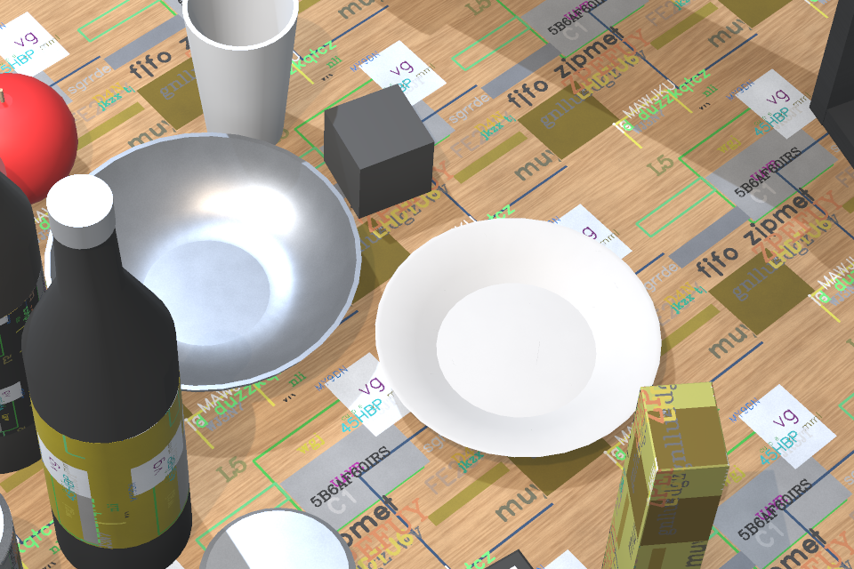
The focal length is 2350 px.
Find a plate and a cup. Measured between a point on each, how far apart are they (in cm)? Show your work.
Plate: pixel (518, 337), depth ≈ 138.8 cm
Cup: pixel (242, 74), depth ≈ 138.3 cm
Offset across the image ≈ 22.4 cm
Depth offset = 138.8 - 138.3 = 0.5 cm
Distance = sqrt(offset across the image^2 + depth offset^2) = sqrt(22.4^2 + 0.5^2) = 22.4 cm
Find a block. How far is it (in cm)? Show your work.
Pixel: (378, 150)
Edge pixels: (359, 98), (399, 203)
Apparent size = sqrt((399 - 359)^2 + (203 - 98)^2) = 112 px
Real size ≈ 6.9 cm
Depth = focal length * real size / apparent size = 2350 * 6.9 / 112 = 144.8 cm
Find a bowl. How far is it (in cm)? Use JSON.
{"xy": [233, 252], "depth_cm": 141.5}
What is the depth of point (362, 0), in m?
1.539
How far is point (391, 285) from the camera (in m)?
1.386
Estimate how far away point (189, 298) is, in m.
1.395
